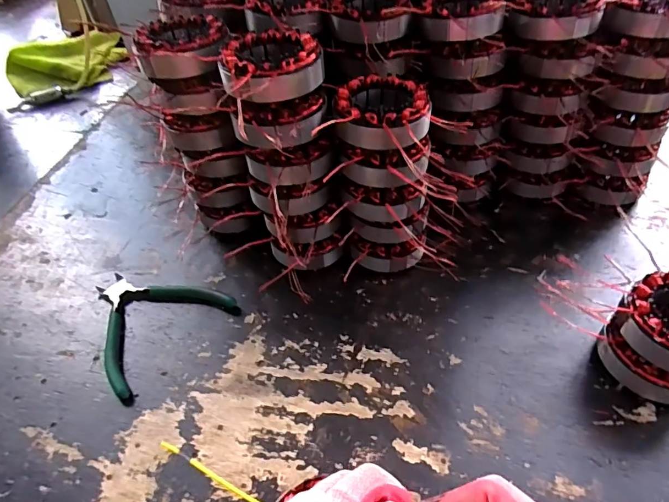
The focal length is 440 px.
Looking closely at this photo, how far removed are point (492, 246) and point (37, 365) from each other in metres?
0.488

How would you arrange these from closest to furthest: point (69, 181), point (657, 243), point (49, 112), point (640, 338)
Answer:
1. point (640, 338)
2. point (657, 243)
3. point (69, 181)
4. point (49, 112)

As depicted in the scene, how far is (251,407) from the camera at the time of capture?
0.387m

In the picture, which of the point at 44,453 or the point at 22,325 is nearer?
the point at 44,453

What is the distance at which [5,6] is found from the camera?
3.699 feet

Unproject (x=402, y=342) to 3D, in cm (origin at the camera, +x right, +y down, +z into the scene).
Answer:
(6.7, 9.0, 42.6)

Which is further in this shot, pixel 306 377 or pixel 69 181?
pixel 69 181

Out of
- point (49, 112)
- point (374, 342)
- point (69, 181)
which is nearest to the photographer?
point (374, 342)

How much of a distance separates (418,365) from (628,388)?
0.183 meters

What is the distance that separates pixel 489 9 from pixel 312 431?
0.423 meters

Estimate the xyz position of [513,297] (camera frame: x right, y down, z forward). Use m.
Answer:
(0.189, 0.049, 0.455)

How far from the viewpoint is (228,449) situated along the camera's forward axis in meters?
0.361

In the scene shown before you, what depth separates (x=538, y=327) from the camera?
43.1 centimetres

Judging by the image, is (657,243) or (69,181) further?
(69,181)

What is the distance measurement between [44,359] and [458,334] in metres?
0.401

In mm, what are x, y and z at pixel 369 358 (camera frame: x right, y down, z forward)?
(34, 102, 416)

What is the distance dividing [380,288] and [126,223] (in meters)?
0.333

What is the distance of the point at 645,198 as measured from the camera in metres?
0.547

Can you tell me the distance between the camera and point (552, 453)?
34.6 cm

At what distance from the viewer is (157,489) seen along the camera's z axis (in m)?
0.341

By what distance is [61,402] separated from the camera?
0.395m

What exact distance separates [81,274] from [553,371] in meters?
0.507

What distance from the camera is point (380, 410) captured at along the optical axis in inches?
14.91
